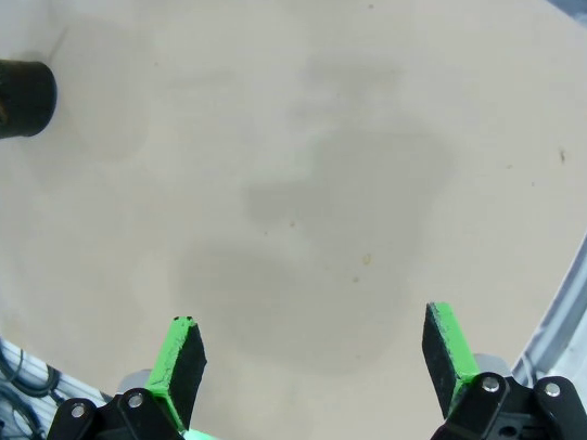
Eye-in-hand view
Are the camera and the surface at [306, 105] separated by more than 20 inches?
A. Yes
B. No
B. No
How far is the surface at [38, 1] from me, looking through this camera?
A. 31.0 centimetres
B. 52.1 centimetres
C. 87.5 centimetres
A. 31.0 centimetres
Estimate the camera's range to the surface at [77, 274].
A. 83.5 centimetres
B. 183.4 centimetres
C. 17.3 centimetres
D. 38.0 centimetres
D. 38.0 centimetres
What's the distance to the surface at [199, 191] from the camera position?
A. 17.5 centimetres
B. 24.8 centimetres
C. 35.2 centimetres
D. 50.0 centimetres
C. 35.2 centimetres
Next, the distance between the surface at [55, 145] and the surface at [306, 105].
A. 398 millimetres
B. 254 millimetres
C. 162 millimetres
B. 254 millimetres
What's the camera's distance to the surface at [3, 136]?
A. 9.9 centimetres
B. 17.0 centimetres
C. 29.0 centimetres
C. 29.0 centimetres
